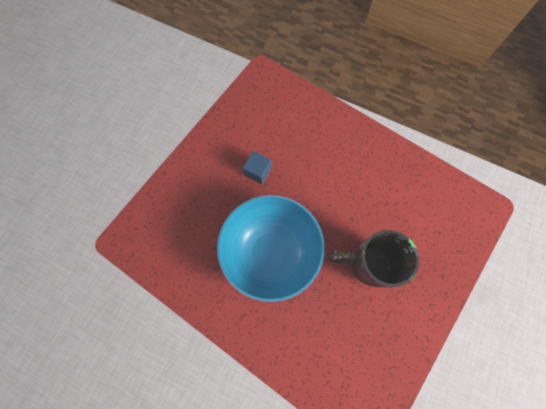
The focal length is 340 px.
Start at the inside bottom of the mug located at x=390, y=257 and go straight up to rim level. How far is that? 82 millimeters
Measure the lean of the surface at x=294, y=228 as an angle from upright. 44°
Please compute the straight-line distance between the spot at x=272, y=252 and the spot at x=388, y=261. 171 millimeters
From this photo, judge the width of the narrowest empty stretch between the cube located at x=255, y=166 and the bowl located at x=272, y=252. 42 millimeters
